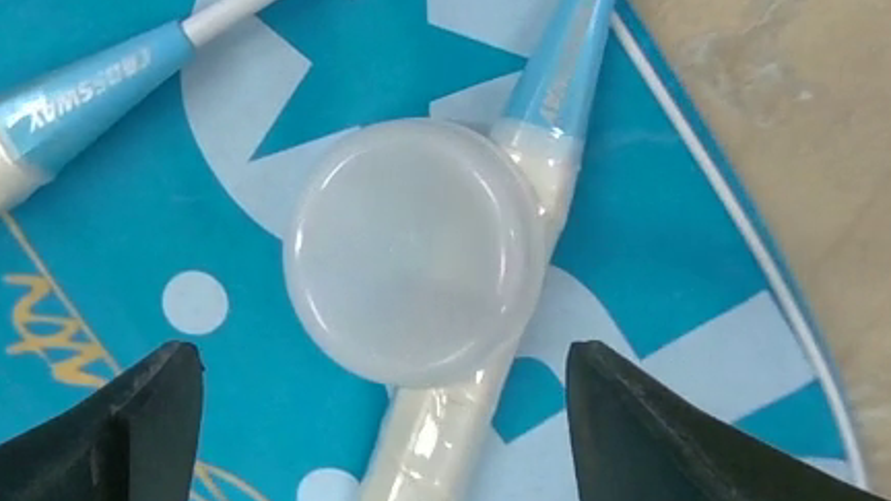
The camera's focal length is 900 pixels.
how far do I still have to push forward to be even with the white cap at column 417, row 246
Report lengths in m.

0.059 m.

